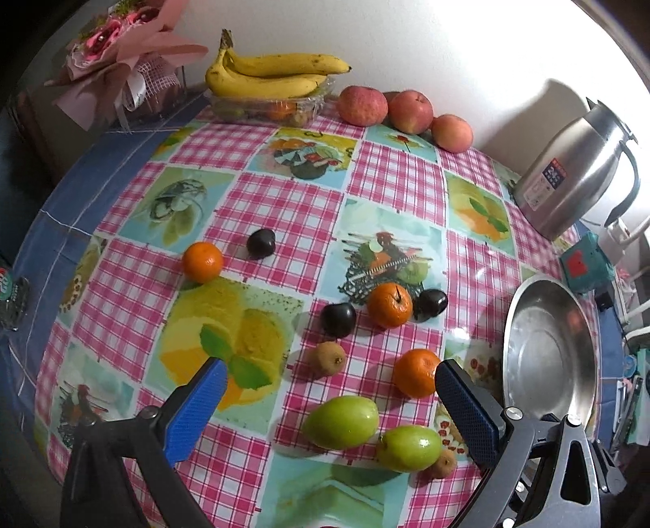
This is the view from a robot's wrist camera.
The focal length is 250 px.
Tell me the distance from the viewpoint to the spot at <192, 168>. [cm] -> 26 cm
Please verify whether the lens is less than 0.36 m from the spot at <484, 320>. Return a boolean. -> True
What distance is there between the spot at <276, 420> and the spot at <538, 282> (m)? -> 0.32 m
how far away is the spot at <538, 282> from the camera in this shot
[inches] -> 9 in
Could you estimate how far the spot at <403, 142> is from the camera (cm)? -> 33 cm
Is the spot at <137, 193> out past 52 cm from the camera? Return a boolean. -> False
